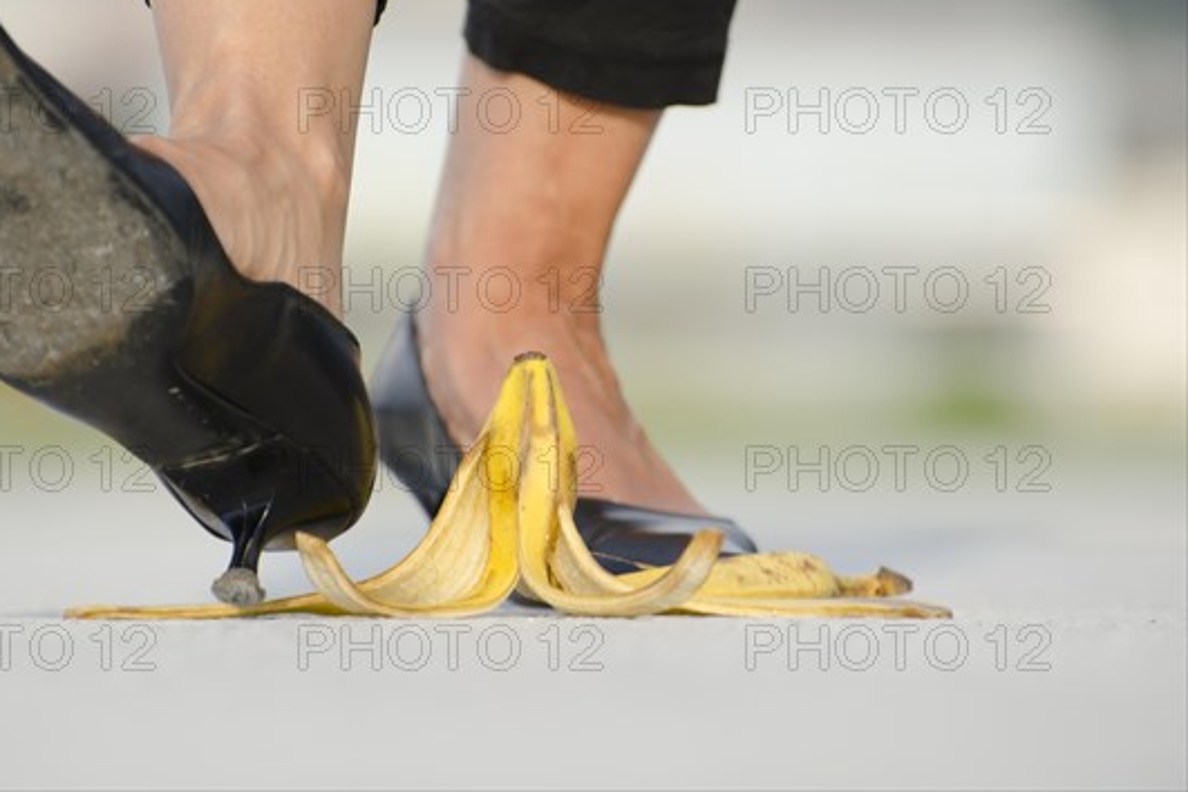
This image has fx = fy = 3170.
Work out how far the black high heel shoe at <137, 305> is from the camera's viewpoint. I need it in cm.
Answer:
about 97.5 centimetres
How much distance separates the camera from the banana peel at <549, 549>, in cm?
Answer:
about 108.2 centimetres
